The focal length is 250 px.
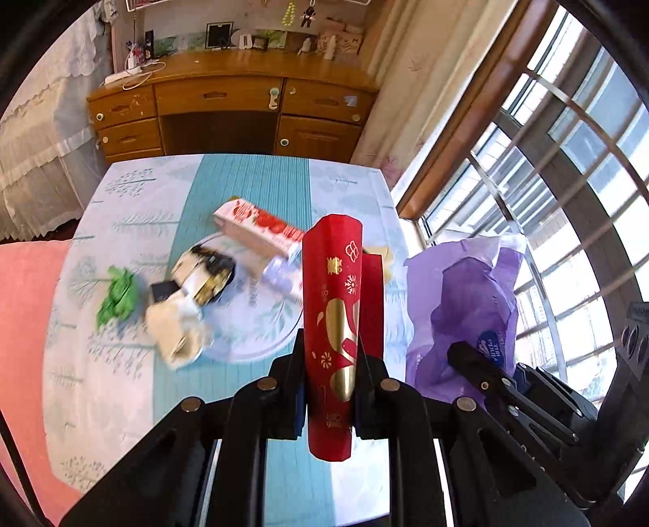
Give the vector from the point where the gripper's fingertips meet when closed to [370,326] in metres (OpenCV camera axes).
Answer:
(0.026, -0.006, 0.002)

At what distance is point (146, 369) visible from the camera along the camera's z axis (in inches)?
9.83

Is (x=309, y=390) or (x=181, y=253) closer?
(x=309, y=390)

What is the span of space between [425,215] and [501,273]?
3.080ft

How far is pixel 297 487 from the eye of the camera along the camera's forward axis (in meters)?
0.228

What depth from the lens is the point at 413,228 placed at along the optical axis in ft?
3.224

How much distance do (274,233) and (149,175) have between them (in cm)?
32.6

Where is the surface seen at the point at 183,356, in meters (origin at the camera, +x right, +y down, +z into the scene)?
(-0.150, 0.089, 0.229)

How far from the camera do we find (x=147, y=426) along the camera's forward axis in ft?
0.703

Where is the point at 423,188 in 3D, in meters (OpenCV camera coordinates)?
(0.369, -0.317, 0.836)

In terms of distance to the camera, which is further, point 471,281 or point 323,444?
point 471,281

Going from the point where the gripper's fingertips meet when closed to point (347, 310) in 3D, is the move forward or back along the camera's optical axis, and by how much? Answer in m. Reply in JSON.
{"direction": "back", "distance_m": 0.049}

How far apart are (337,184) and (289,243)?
211 millimetres

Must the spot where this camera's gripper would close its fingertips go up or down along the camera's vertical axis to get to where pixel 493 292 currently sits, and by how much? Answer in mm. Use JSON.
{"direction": "up", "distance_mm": 25}

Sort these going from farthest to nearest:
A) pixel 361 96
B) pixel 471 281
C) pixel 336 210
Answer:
pixel 361 96
pixel 336 210
pixel 471 281

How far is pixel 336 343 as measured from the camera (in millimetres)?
79

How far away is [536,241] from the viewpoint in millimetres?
465

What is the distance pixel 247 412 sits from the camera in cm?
6.1

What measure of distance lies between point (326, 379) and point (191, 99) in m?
0.992

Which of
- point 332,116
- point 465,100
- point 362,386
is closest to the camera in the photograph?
point 362,386

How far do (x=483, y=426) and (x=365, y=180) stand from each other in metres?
0.522

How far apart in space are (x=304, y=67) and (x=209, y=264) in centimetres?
88.7

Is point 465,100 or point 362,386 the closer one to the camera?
point 362,386

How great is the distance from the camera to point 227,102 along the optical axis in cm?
69.3

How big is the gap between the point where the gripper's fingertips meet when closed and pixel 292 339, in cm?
20.2

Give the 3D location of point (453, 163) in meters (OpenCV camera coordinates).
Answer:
(0.453, -0.387, 0.724)

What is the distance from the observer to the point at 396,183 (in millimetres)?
728
